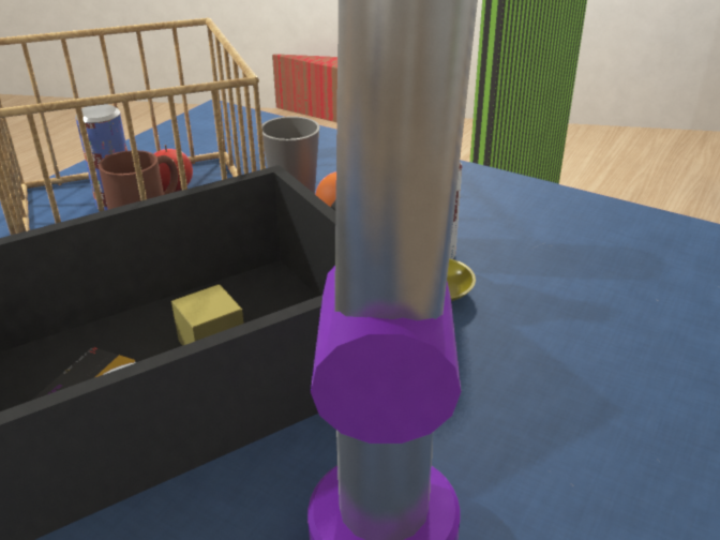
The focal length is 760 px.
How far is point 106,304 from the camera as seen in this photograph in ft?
2.674

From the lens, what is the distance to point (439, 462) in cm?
65.0

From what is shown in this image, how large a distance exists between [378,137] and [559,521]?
0.380 m

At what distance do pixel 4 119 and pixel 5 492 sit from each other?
615 millimetres

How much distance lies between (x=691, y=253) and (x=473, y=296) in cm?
29.6

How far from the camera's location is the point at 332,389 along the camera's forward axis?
442 mm

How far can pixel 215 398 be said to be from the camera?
0.624m

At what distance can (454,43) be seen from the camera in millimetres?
351

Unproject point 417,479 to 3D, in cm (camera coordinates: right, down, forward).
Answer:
(3.9, 14.3, 51.6)

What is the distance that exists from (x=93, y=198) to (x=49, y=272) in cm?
30.9

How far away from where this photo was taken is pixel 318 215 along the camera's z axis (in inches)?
30.70

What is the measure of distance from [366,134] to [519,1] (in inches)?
58.22

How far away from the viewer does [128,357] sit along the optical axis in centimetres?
76.7

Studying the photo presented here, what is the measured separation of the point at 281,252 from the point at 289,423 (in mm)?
271

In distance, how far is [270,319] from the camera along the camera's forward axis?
624mm

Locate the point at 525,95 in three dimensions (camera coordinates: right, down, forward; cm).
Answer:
(42.6, -44.9, 193.4)

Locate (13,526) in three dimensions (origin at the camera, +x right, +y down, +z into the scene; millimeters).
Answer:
(-258, 191, 576)

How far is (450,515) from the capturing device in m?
0.561
